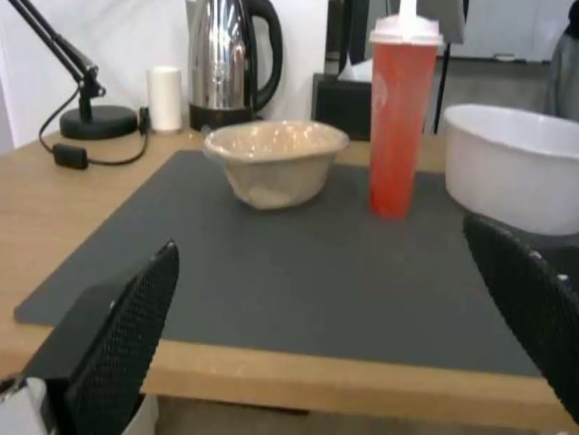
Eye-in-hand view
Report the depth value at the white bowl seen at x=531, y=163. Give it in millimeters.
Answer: 414
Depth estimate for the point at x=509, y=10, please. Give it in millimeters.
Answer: 2591
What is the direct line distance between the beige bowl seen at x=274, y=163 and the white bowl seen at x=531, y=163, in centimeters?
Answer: 30.5
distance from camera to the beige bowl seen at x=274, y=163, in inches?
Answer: 16.1
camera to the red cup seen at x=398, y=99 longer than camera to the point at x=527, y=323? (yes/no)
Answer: yes
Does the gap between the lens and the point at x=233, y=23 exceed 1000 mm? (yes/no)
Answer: no
